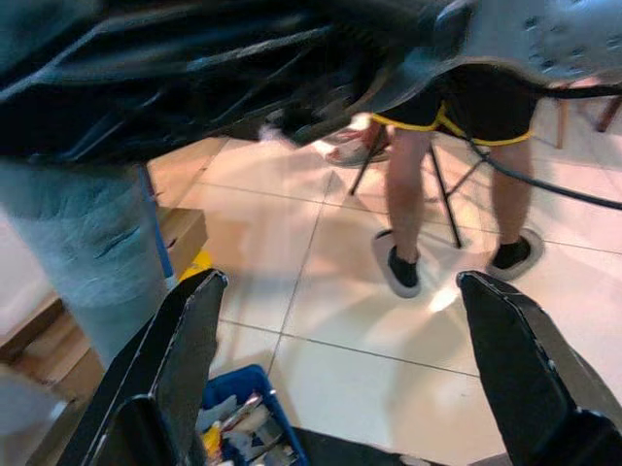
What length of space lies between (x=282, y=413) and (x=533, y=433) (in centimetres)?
81.7

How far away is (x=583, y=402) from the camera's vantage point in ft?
0.215

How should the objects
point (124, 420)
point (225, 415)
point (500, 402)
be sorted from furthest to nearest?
point (225, 415) → point (500, 402) → point (124, 420)

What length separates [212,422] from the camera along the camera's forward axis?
0.822 metres

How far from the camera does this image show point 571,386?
68 mm

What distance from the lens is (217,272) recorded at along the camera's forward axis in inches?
3.92

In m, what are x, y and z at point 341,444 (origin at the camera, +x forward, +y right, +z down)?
(0.844, 0.056, 0.452)

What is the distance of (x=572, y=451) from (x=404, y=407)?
923mm

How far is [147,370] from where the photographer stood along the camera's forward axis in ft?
0.229

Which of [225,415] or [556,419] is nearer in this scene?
[556,419]

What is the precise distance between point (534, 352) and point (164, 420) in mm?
70

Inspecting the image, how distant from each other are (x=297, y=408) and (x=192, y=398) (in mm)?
903

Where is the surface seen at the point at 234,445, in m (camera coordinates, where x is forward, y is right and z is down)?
(0.797, -0.164, 0.429)

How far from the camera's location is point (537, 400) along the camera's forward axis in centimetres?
7.3

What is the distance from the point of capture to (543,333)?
78 mm

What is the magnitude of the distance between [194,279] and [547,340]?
0.255ft

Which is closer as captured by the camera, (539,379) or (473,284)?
(539,379)

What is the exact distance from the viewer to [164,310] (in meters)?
0.085

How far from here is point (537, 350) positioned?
7.6 centimetres

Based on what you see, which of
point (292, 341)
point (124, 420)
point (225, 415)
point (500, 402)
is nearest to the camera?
point (124, 420)

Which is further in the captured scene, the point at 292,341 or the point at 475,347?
the point at 292,341

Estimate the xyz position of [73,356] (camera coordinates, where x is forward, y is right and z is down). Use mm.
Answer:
(695, -430, 218)
